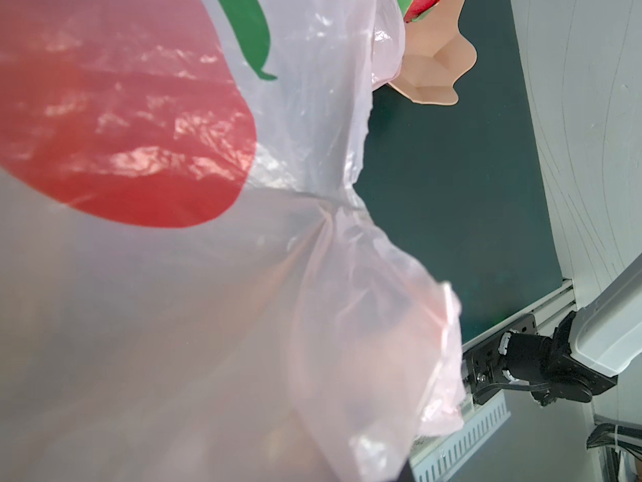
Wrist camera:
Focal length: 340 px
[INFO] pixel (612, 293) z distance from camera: 12 inches
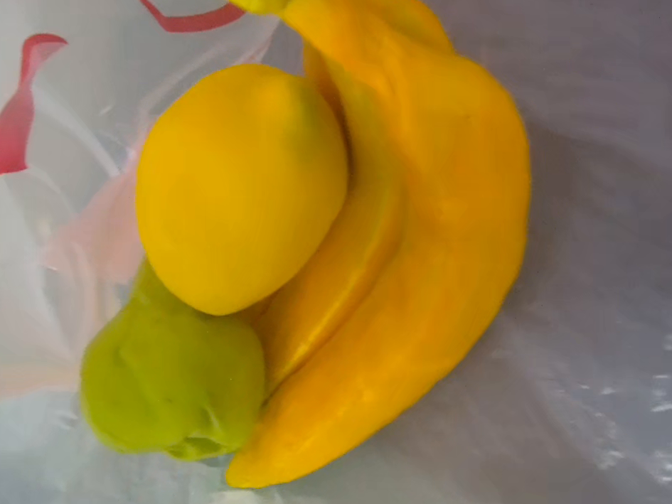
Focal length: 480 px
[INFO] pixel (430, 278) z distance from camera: 5 inches
